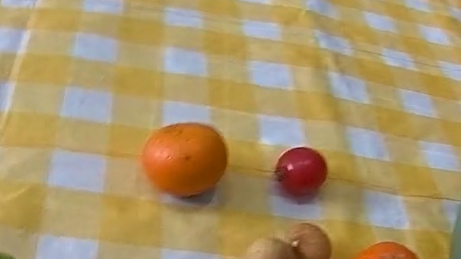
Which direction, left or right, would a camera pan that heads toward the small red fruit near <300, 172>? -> right
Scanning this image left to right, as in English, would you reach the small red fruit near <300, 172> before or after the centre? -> after
